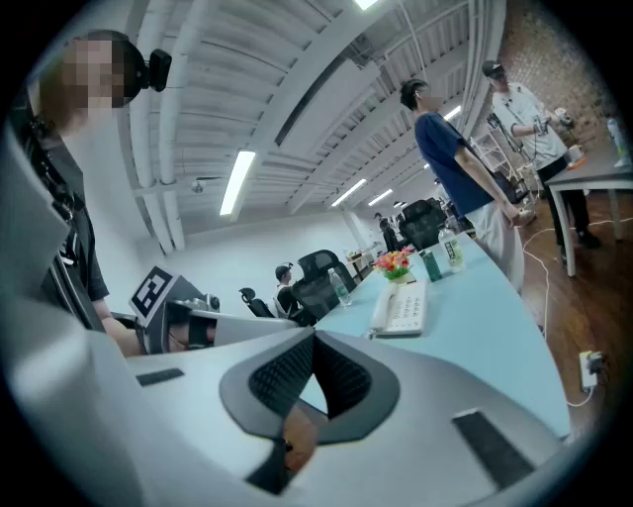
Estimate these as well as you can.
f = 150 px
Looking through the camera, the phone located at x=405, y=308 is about 0.398 metres away.
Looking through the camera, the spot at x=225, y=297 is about 2.319 metres away.
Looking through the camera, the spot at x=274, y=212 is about 3.552 metres away.
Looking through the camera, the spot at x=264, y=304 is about 1.691 metres away.
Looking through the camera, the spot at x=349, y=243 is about 4.538 metres away.
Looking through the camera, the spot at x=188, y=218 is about 2.370 metres away.
